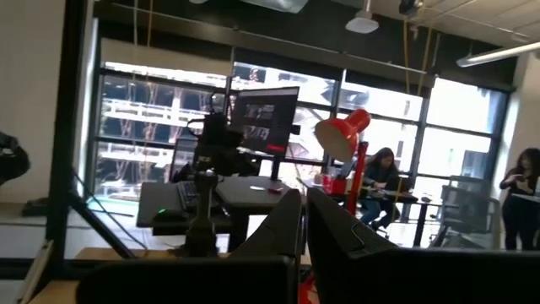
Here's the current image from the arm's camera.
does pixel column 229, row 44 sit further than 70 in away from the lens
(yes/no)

yes

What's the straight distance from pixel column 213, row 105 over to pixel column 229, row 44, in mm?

It comes to 825 mm.

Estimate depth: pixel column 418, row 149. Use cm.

Roughly 420.3 cm.

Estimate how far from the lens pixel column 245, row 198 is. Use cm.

It's roughly 119.4 cm from the lens.

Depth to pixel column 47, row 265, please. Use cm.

That's 66.9 cm.

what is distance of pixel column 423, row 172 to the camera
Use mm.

Approximately 4278 mm.

